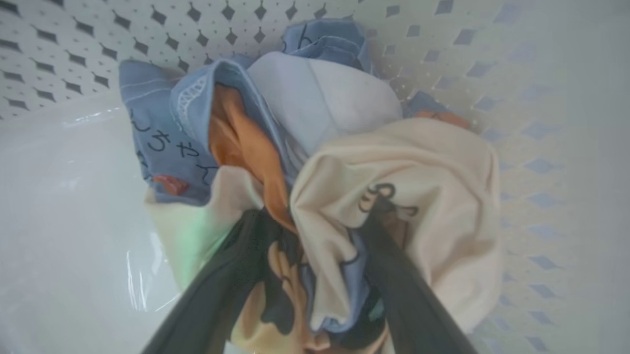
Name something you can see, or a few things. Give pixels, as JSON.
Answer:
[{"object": "clothes", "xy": [408, 177]}]

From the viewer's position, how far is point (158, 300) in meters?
0.150

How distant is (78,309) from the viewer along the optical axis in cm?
13.8

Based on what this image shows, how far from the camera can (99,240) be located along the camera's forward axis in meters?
0.139

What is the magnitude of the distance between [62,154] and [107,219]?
0.042 m

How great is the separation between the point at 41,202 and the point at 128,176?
4.8cm

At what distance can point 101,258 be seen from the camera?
0.140m

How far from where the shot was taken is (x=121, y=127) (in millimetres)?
130

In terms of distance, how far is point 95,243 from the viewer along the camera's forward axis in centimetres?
13.9

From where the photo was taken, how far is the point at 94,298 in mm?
141

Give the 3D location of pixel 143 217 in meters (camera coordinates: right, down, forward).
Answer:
(-0.102, 0.027, 0.144)

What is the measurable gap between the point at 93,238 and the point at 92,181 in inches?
1.36

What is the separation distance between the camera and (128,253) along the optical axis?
5.66 inches

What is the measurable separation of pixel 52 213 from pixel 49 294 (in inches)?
1.96

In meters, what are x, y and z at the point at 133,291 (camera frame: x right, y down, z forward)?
(-0.111, 0.075, 0.146)
